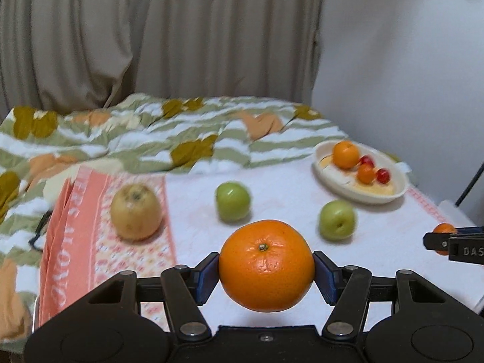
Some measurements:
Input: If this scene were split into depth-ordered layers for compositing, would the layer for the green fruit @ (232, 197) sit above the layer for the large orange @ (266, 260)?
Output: no
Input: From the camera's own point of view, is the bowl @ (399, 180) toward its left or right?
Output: right
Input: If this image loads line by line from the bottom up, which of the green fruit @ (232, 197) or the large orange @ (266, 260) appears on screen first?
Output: the large orange
